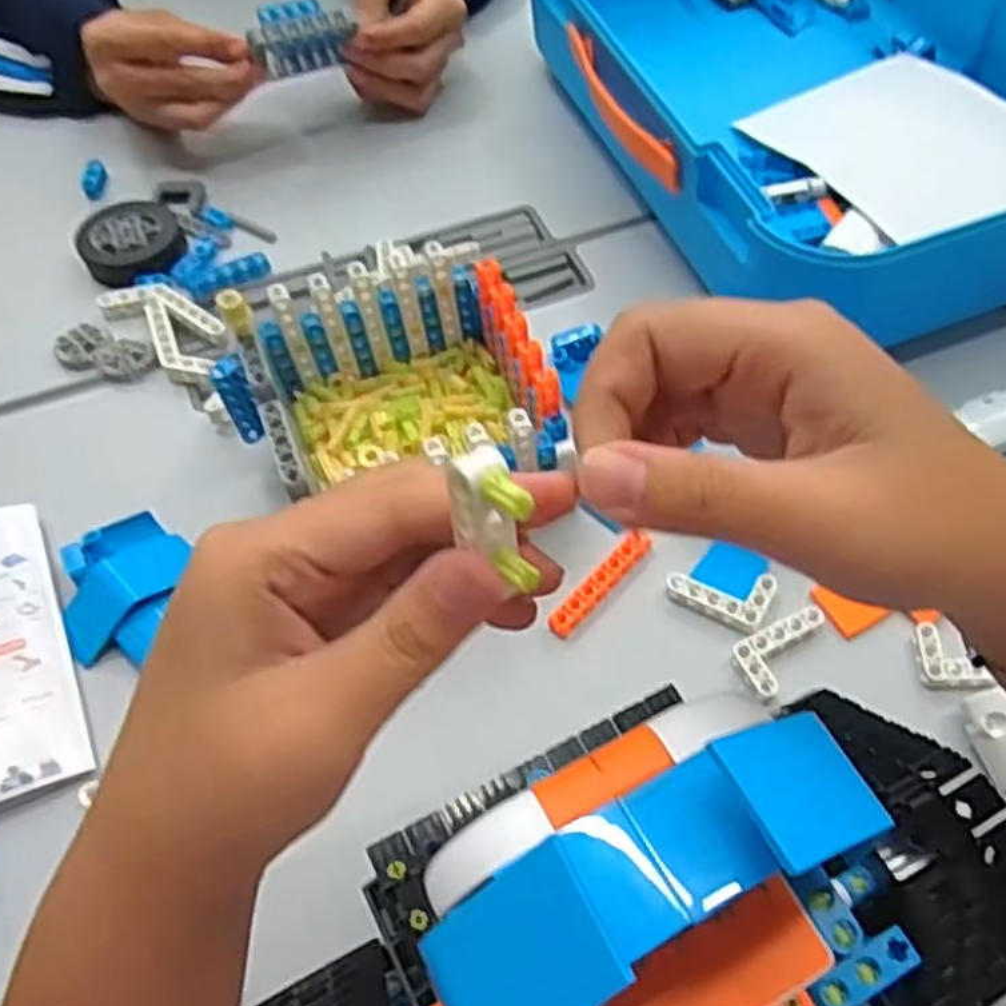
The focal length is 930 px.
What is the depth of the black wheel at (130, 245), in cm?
56.7
